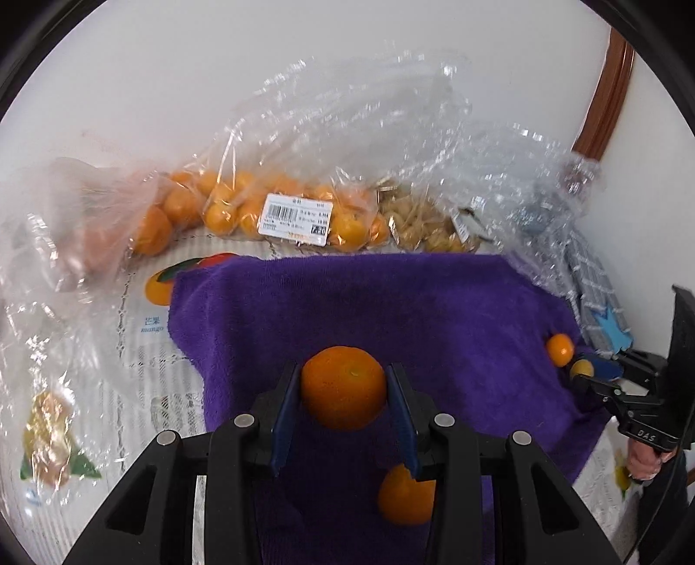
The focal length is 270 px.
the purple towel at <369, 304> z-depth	18.9 centimetres.
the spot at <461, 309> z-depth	21.9 centimetres.
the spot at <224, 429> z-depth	7.1 centimetres.
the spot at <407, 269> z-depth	19.6 centimetres.
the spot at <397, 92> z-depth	20.5 centimetres.
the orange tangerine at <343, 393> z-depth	10.1 centimetres.
